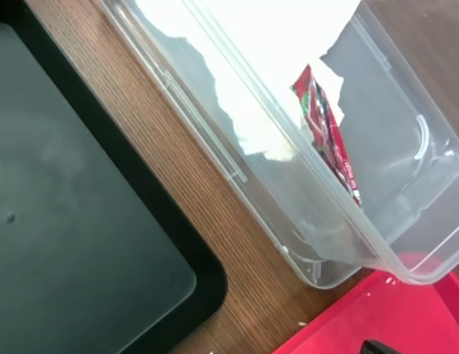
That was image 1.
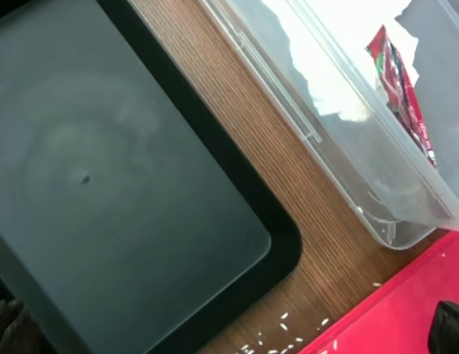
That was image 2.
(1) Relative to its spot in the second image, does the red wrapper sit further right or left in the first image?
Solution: left
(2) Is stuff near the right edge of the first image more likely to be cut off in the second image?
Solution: yes
